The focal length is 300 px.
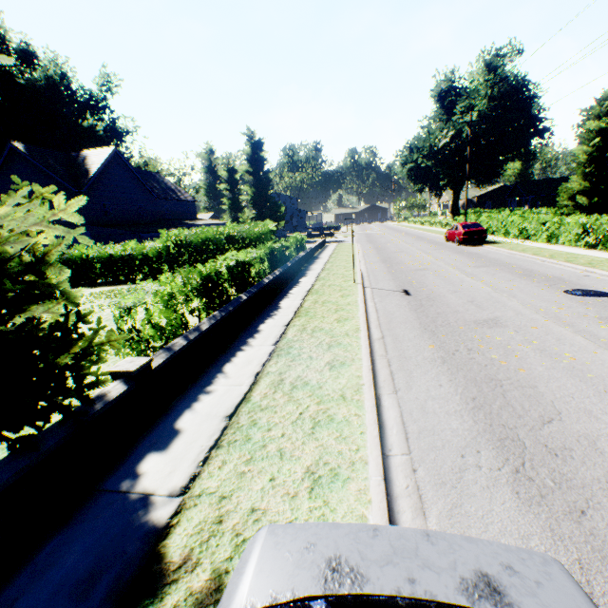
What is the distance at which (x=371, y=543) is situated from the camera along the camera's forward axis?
155cm

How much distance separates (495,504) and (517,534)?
0.96ft

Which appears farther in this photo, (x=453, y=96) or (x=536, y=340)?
(x=453, y=96)

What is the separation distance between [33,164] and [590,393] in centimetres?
3769

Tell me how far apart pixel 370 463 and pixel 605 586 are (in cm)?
195

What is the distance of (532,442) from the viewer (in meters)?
3.72

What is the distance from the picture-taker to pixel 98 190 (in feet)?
92.7

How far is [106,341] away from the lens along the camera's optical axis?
3932mm

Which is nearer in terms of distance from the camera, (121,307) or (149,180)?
(121,307)

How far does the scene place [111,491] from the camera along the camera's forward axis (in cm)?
339

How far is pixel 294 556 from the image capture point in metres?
1.50

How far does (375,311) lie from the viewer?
9.32m

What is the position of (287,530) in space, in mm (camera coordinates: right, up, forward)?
(-90, -1224, 1643)

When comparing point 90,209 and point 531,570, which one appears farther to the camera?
point 90,209

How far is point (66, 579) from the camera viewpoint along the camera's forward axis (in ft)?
8.38

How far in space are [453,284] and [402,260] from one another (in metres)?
7.05

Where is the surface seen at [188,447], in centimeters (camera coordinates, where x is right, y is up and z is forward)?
(-151, -188, 397)

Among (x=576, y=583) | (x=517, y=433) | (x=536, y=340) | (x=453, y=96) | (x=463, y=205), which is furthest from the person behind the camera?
(x=463, y=205)

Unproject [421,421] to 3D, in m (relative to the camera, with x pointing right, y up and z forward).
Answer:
(1.65, -1.65, 4.27)

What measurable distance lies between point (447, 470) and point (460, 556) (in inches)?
87.4

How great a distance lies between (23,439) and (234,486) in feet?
7.02

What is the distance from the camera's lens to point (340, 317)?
8.60m

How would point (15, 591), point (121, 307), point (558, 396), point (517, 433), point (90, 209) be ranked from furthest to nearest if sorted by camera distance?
point (90, 209)
point (121, 307)
point (558, 396)
point (517, 433)
point (15, 591)
